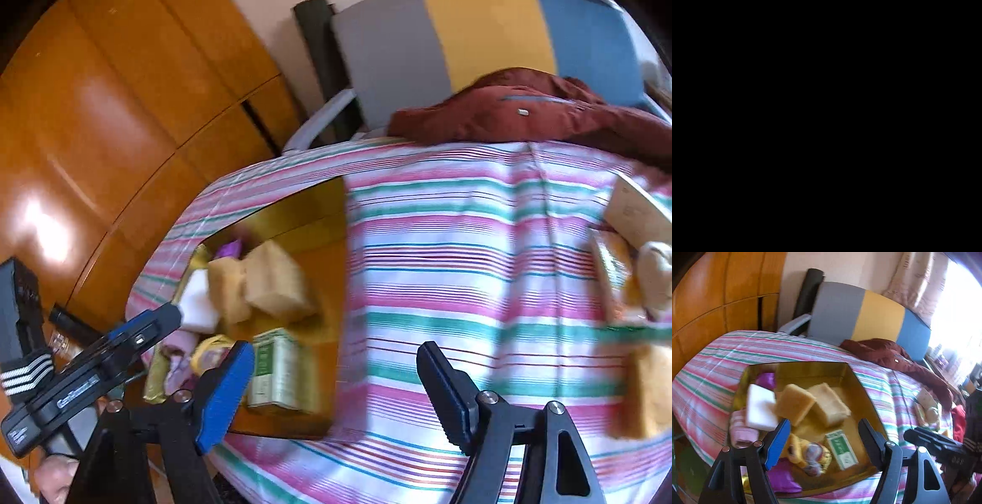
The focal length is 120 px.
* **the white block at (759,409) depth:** 7 in
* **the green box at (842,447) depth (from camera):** 7 in
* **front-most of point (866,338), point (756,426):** point (756,426)
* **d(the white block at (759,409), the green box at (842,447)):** 6 in
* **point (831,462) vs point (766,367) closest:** point (831,462)
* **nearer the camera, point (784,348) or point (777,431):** point (777,431)
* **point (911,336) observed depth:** 30 in
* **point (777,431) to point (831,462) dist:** 6 in
